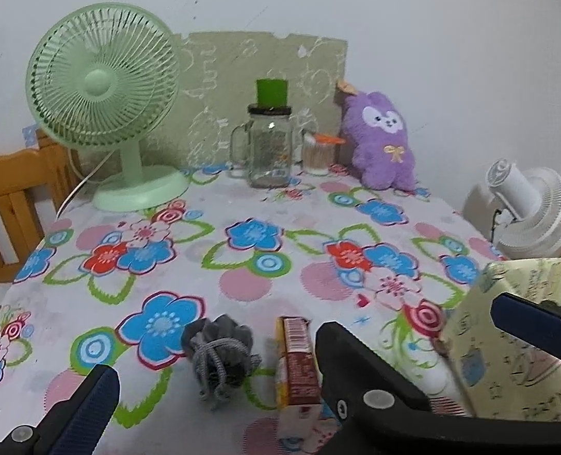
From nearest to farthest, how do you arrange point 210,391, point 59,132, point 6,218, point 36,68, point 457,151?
point 210,391
point 36,68
point 59,132
point 6,218
point 457,151

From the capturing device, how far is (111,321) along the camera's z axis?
0.859 feet

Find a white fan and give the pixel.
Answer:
[530,208]

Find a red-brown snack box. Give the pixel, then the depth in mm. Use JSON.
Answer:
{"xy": [295, 372], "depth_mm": 175}

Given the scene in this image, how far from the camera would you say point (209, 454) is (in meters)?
0.165

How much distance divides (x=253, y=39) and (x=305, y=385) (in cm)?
60.5

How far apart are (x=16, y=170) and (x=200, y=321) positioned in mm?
592

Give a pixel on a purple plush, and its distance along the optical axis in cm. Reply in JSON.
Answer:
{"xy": [378, 147], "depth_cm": 57.2}

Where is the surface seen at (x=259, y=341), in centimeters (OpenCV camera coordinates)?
(-1.7, 9.7, 25.9)

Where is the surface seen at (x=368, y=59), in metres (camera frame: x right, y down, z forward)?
(0.200, -0.372, 0.610)

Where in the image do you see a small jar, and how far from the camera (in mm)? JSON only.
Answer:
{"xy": [317, 155], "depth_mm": 610}

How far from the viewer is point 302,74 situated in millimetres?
605

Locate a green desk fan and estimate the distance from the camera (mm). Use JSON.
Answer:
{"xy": [104, 89], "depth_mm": 330}

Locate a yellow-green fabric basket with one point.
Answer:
(537, 384)

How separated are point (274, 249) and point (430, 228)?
0.263 metres

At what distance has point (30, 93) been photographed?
0.306 m

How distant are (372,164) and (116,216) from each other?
45.5cm

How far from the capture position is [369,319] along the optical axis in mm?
289

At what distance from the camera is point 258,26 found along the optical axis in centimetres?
53.7

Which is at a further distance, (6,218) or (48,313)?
(6,218)

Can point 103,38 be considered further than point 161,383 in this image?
Yes

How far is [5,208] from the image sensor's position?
0.527 metres

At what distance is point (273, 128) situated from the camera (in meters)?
0.505
